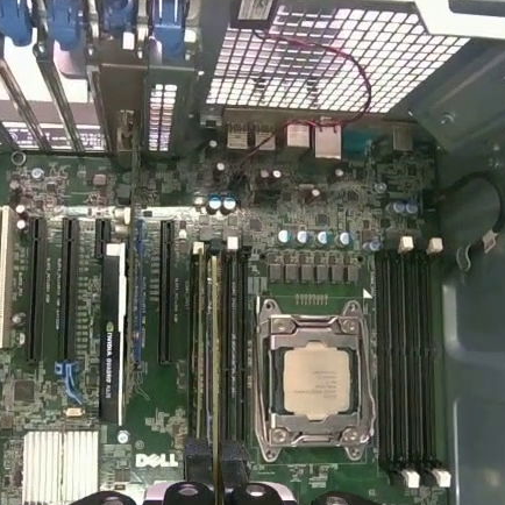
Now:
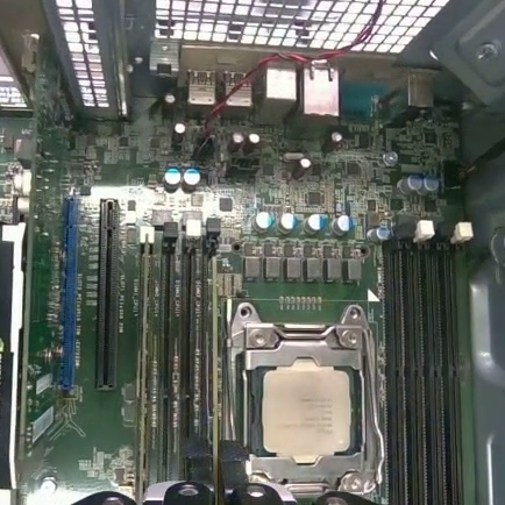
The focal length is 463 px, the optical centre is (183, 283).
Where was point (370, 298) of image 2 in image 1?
[365, 295]
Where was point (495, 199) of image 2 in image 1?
[459, 220]
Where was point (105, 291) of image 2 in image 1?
[165, 290]
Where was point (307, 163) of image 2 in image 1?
[317, 193]
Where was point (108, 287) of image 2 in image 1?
[168, 287]
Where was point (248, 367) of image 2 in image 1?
[272, 347]
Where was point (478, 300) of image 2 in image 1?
[448, 297]
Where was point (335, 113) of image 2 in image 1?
[338, 156]
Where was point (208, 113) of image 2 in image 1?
[243, 156]
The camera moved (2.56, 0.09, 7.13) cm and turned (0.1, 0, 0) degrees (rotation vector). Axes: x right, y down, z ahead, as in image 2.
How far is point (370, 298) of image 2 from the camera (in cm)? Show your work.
In image 1: (365, 295)
Lens distortion: small
Corrected for the turn = (365, 295) rotated by (-0.1, 0, 0) degrees = (365, 296)
Parallax in x = 365 − 370 = -5 px, too small to triangulate
Estimated depth ≈ 23.4 cm
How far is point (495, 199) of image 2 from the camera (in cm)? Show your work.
In image 1: (459, 220)
Lens distortion: small
Corrected for the turn = (459, 220) rotated by (-0.1, 0, 0) degrees = (459, 221)
Parallax in x = 459 − 495 = -36 px
Pixels from centre = 459 − 183 = 276 px
Depth = (focal length × move right − pixels from centre × move ahead) ÷ parallax = (463 × 2.56 − 276 × 7.13) ÷ (-36) = (1185.28 − 1967.88) ÷ (-36) = -782.6 ÷ (-36) = 21.7 cm
